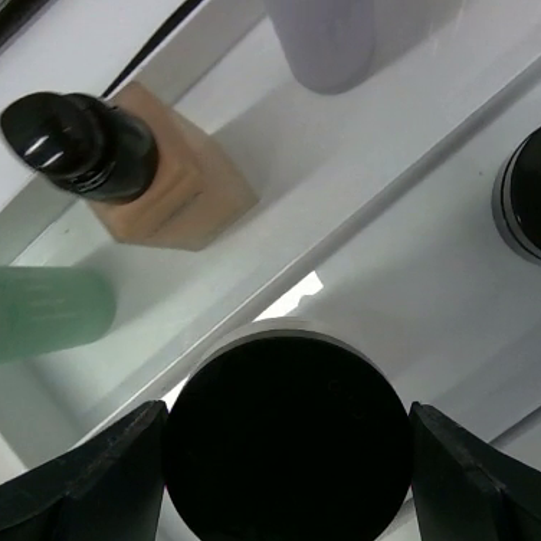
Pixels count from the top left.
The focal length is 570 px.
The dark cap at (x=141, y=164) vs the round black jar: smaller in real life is the dark cap.
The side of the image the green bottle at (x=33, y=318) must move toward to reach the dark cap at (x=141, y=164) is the right.
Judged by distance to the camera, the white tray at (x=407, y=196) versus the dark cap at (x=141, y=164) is farther.
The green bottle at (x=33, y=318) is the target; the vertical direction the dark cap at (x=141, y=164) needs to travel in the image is down.
